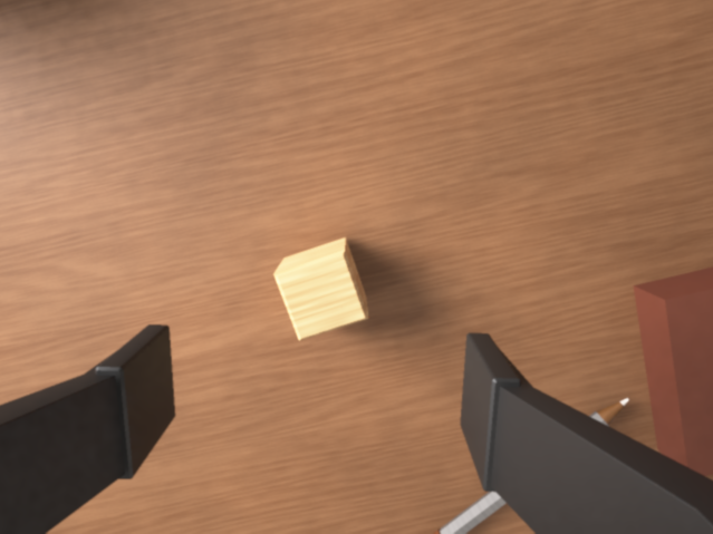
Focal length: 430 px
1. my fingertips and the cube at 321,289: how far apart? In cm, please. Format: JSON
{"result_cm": 6.2}
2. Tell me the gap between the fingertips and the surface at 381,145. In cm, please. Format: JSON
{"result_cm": 11.0}
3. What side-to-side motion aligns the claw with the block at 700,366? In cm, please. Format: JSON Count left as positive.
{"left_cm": -15.5}
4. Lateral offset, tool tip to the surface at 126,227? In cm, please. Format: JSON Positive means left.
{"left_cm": 9.4}
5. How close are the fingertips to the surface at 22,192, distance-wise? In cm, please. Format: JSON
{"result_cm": 16.8}
